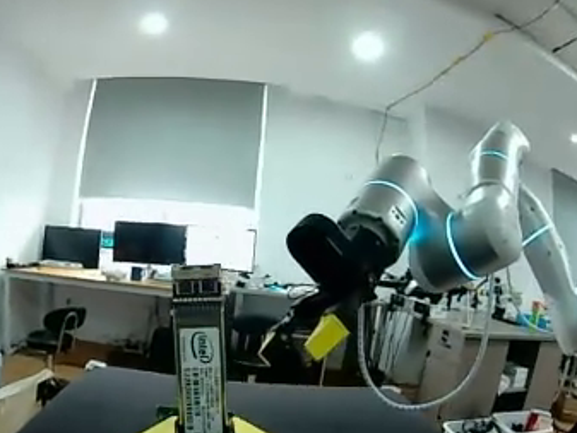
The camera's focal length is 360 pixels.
What is the depth value of the surface at (285, 298)?
=> 2.81 m
Can you tell how far the optical module at (199, 363) is from the camera?
=> 0.10 m
How much further from the camera does the surface at (74, 245) appear to be than the surface at (24, 149)?
=> 0.42 m
What's the distance to the surface at (21, 112) from the camera position?
=> 2.27 m
